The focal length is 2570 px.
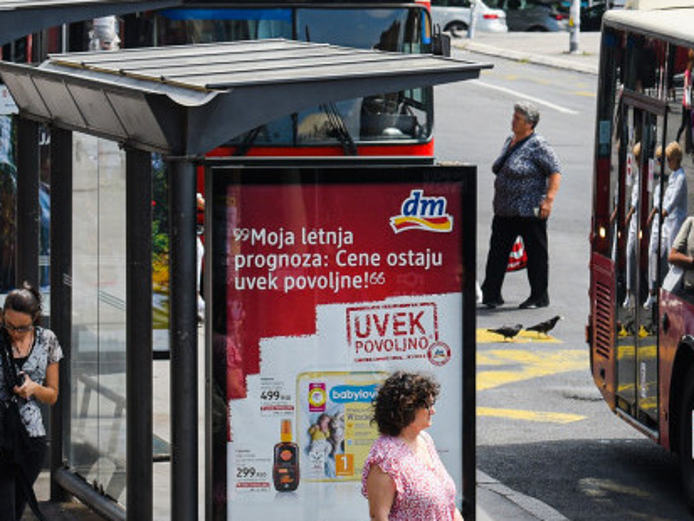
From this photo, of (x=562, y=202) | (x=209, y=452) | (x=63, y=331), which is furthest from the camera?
(x=562, y=202)

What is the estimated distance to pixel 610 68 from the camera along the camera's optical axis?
1717 centimetres

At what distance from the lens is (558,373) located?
19728 millimetres

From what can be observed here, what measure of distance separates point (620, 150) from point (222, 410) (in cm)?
571

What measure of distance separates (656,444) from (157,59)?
5715 millimetres

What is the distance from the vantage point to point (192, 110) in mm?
10892

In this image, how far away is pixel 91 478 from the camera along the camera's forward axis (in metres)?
13.9

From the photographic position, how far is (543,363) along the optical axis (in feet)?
66.0

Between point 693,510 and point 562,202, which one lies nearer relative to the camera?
point 693,510

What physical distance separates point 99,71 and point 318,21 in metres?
10.3

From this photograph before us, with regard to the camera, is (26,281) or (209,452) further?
(26,281)

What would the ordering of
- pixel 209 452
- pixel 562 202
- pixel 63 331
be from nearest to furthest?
pixel 209 452
pixel 63 331
pixel 562 202

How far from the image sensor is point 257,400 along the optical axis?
39.0 feet

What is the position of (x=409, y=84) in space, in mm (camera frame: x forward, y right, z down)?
(11781, 285, -804)

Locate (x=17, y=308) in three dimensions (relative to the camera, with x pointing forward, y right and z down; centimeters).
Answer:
(1214, -154, 22)

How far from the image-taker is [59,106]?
43.0 ft

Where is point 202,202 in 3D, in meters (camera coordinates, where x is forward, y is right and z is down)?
(12.02, -0.67, -0.27)

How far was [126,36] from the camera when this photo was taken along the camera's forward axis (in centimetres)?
2285

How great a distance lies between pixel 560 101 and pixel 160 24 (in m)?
18.1

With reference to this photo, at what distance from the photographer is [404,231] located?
1192 centimetres

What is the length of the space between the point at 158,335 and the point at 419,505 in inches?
257

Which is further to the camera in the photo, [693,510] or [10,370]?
[693,510]

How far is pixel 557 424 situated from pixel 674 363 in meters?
2.65
